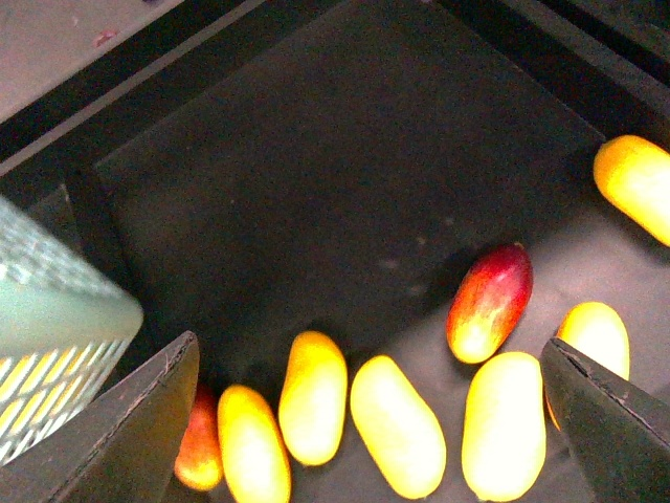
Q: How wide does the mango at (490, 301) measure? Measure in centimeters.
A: 5.9cm
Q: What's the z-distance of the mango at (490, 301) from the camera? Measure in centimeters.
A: 36.5cm
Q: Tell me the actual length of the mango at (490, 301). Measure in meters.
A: 0.124m
